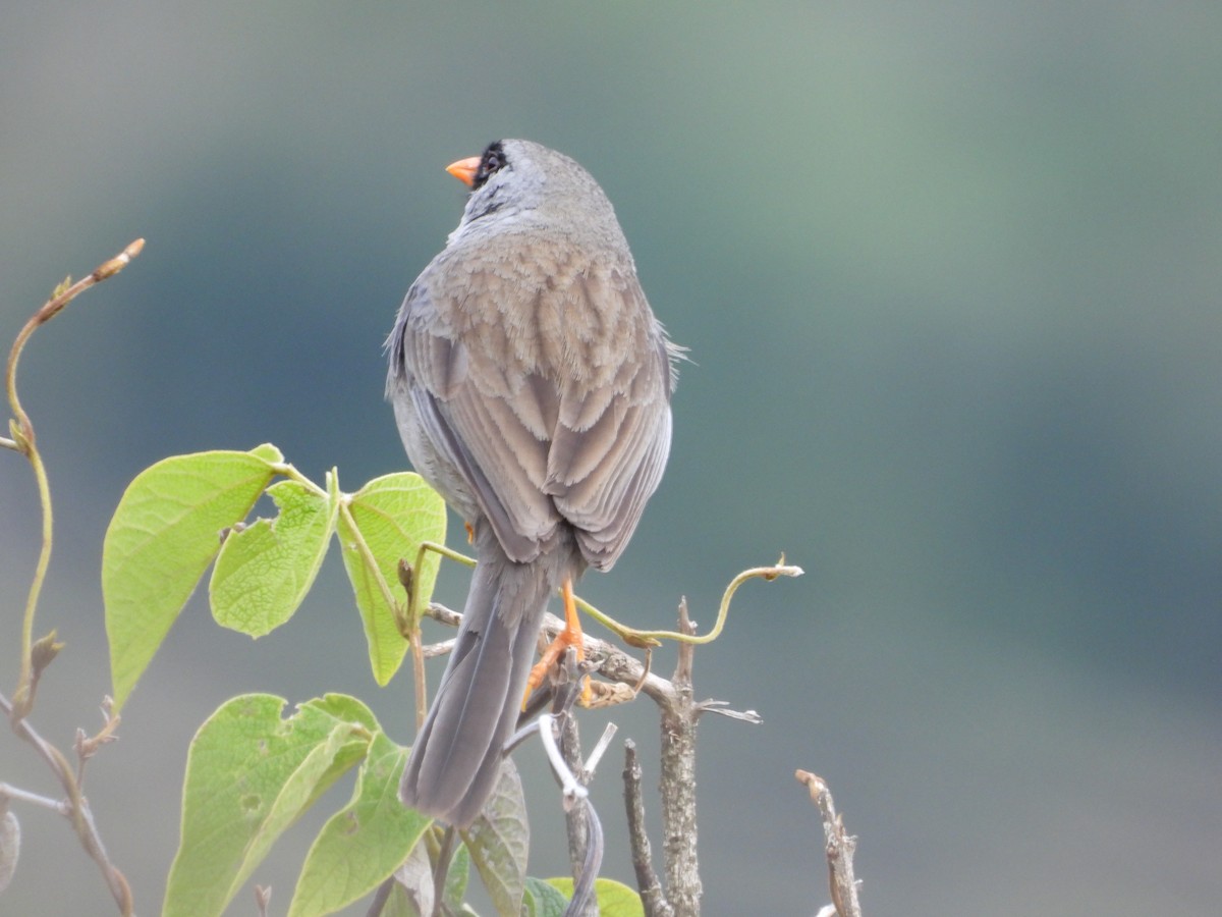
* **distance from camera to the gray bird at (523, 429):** 46 centimeters
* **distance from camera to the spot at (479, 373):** 47 centimeters
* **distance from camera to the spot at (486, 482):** 44 centimeters
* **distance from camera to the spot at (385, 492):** 37 centimeters
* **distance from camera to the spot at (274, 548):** 36 centimeters
